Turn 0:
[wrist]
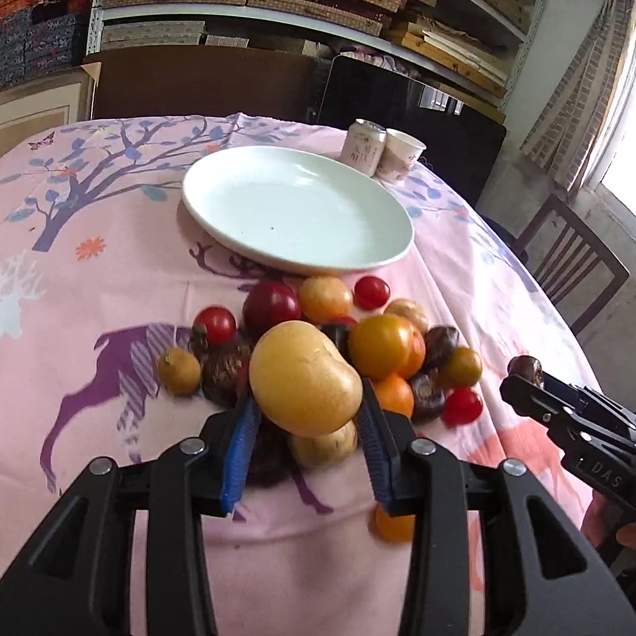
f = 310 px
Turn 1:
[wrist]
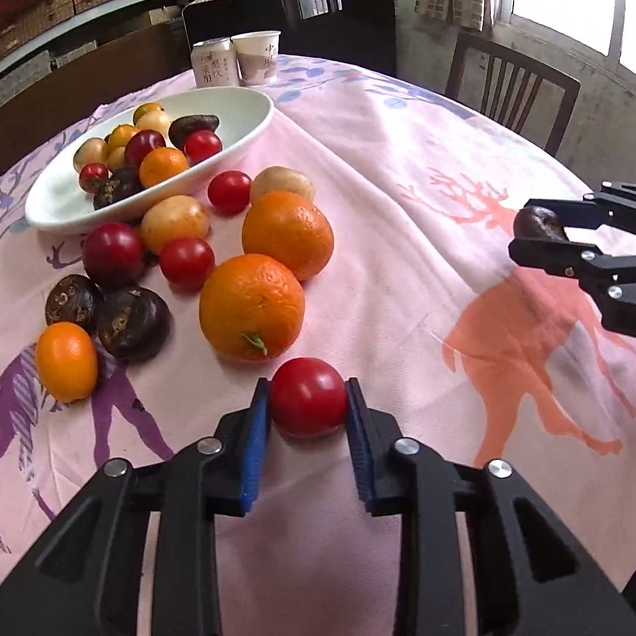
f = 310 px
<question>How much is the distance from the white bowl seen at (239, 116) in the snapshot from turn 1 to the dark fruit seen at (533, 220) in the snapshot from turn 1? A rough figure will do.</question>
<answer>Going straight from the white bowl seen at (239, 116) in the snapshot from turn 1 to the dark fruit seen at (533, 220) in the snapshot from turn 1 covers 279mm.</answer>
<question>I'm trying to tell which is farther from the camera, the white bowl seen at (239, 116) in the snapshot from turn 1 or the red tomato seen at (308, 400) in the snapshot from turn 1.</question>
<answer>Comparing the white bowl seen at (239, 116) in the snapshot from turn 1 with the red tomato seen at (308, 400) in the snapshot from turn 1, the object at greater depth is the white bowl.</answer>
